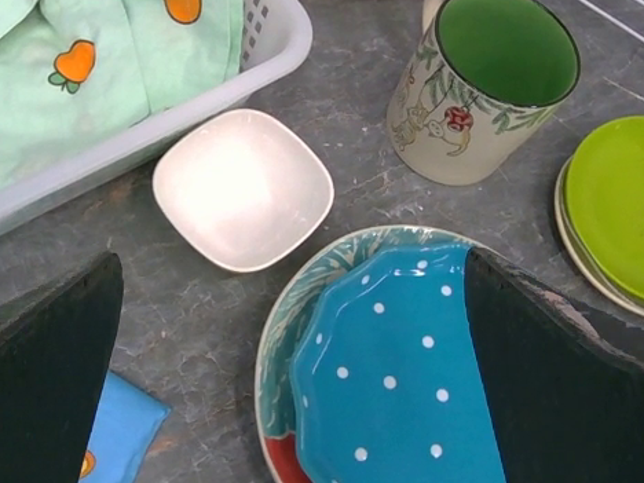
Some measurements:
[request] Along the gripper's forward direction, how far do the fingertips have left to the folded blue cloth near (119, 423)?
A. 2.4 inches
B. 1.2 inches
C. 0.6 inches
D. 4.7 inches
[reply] B
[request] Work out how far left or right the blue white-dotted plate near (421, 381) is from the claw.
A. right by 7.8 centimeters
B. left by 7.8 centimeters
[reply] A
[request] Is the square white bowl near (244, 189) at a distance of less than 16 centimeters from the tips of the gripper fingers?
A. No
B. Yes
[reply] A
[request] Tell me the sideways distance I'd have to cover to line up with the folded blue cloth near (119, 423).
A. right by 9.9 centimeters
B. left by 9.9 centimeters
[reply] B
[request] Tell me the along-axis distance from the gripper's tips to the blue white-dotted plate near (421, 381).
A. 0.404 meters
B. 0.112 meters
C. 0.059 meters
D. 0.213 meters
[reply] C
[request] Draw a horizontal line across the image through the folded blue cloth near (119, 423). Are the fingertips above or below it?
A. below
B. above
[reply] B
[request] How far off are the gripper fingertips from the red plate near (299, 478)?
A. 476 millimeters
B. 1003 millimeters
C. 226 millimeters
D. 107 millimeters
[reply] C
